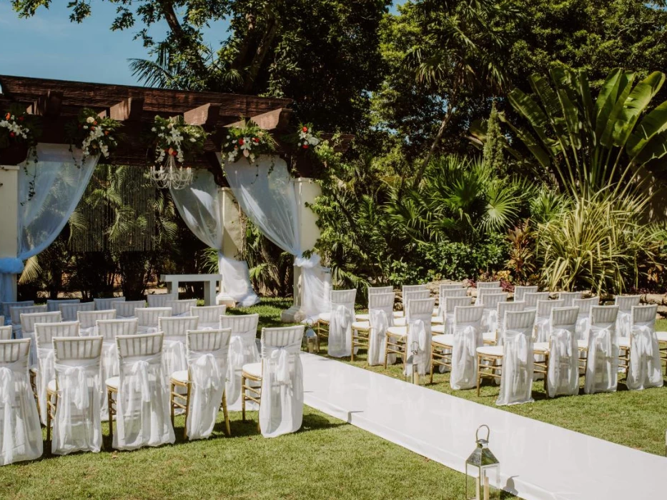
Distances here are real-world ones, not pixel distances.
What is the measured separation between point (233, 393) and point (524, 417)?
281 cm

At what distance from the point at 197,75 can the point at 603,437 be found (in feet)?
51.7

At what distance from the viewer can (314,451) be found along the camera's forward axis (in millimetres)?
6158

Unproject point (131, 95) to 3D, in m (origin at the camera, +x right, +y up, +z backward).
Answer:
(-3.12, 2.38, -11.68)

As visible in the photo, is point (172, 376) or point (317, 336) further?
point (317, 336)

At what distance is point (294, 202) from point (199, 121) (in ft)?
7.32

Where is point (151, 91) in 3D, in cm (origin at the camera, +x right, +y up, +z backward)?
(-283, 248, -1184)

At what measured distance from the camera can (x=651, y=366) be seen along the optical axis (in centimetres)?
868

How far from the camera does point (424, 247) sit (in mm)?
15273

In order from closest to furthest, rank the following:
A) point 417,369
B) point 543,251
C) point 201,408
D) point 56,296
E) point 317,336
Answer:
point 201,408 → point 417,369 → point 317,336 → point 543,251 → point 56,296

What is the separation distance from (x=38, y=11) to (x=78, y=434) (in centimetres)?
1583

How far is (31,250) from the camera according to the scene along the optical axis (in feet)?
37.3

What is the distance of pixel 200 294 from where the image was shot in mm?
17944

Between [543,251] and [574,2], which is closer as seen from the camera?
[543,251]

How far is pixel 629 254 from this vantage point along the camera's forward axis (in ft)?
46.2

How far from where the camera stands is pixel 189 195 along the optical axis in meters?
14.9

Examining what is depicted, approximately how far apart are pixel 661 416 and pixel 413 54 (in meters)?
13.6

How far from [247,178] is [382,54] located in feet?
34.2

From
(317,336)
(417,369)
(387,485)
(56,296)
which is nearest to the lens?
(387,485)

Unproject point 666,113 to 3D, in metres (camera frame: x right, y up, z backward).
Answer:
(7.09, 2.92, -16.51)

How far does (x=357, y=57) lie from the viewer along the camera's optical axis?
22047mm

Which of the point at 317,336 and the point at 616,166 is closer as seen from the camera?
the point at 317,336

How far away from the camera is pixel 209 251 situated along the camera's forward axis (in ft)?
58.2
